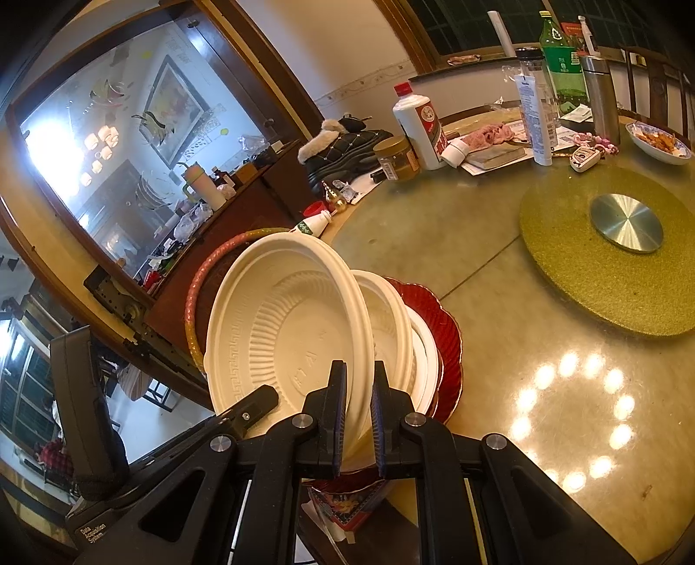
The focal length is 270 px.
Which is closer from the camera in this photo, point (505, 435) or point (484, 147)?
point (505, 435)

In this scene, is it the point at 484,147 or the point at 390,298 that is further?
the point at 484,147

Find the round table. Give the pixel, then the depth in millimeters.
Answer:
(456, 270), 324 millimeters

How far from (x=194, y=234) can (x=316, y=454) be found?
1.219 metres

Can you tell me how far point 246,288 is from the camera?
0.597 feet

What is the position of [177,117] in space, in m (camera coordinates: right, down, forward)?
(-0.918, -0.943, 0.915)

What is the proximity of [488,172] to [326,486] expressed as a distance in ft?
1.712

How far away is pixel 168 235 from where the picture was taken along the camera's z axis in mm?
1014

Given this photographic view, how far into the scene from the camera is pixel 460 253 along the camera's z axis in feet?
1.111

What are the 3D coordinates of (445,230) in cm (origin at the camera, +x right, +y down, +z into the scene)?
(13.8, -10.3, 37.8)

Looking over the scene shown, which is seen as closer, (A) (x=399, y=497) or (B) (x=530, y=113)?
(A) (x=399, y=497)

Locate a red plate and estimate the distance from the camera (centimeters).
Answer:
(448, 330), 19.3 centimeters

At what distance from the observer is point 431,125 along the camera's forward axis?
0.401m

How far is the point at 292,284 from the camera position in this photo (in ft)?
0.600

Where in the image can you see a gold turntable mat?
(608, 278)

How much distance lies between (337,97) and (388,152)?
155.9cm

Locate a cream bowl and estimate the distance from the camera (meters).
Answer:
[391,313], 0.159 meters

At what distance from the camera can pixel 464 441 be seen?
7.2cm

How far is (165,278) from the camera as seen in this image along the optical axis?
0.903 meters

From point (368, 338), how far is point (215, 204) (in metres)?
1.272

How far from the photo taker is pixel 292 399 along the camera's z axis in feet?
0.590
